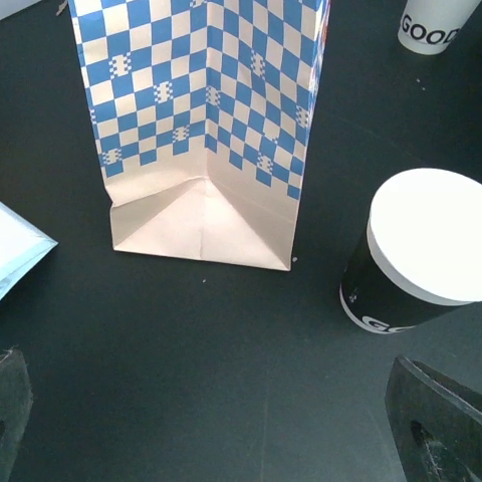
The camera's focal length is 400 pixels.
Is the gripper currently to the right of the cup @ column 441, row 248, so that it must move left? Answer yes or no. -> No.
How far must the jaws travel forward to reach the level of the cup @ column 441, row 248? -> 5.1 in.
